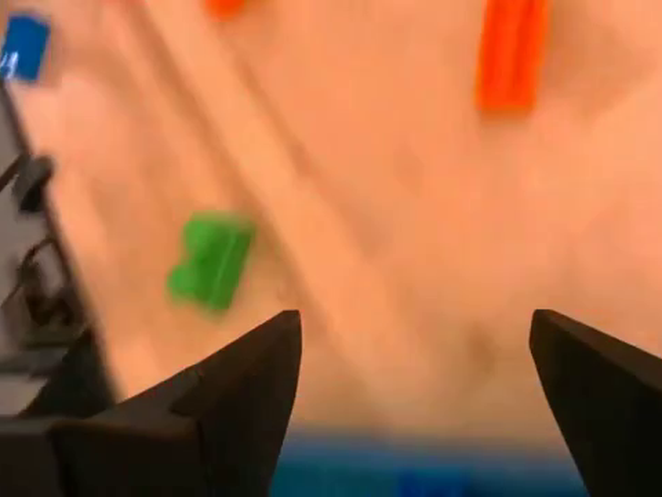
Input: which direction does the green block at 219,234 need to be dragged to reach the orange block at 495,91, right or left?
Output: right
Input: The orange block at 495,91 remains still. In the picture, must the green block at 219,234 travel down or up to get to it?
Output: up
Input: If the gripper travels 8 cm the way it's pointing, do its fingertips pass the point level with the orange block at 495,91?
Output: no
